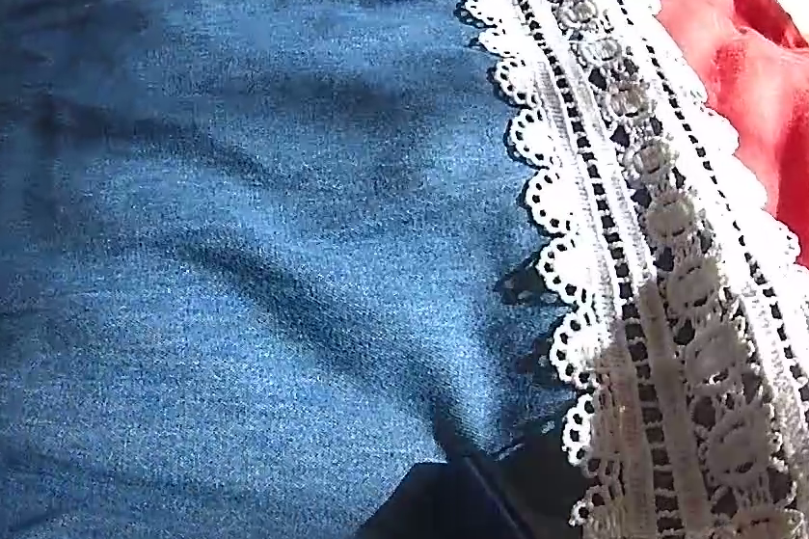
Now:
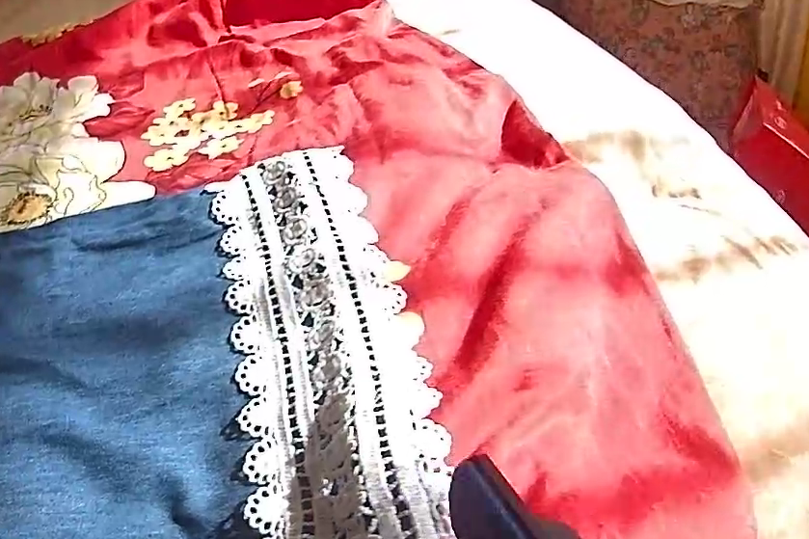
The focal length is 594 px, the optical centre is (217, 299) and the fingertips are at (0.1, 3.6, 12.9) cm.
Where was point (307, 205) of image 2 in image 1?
out of view
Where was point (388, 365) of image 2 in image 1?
[750, 227]
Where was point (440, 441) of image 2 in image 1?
out of view
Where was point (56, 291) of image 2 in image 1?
[205, 31]
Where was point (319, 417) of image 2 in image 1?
[667, 290]
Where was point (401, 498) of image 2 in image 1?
out of view
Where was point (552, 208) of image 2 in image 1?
out of view
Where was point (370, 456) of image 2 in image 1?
[777, 372]
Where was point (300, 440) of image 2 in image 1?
[636, 322]
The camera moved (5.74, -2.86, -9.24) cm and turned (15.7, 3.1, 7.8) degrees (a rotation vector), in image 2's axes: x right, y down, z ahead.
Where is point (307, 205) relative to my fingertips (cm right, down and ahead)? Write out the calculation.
Match in image 1: out of view, so can't triangulate
Depth by eye: about 26.0 cm
Right of the camera = (x - centre x) * depth / focal length = (307 - 217) * 26.0 / 594 = 3.9 cm
Down from the camera = (y - centre y) * depth / focal length = (205 - 299) * 26.0 / 594 = -4.1 cm
From the fingertips = (right, down, depth) - fingertips = (3.9, -4.1, 26.0) - (0.1, 3.6, 12.9) = (3.8, -7.7, 13.1) cm
Between the fingers? no
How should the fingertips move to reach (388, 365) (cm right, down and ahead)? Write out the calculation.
Match in image 1: (750, 227)
Lens distortion: too large to triangulate
Depth by eye: about 19.6 cm
Right of the camera: about 5.8 cm
Down from the camera: about 2.3 cm
From the fingertips = (right, down, depth) - fingertips = (5.8, 2.3, 19.6) - (0.1, 3.6, 12.9) = (5.7, -1.3, 6.7) cm
Between the fingers? no
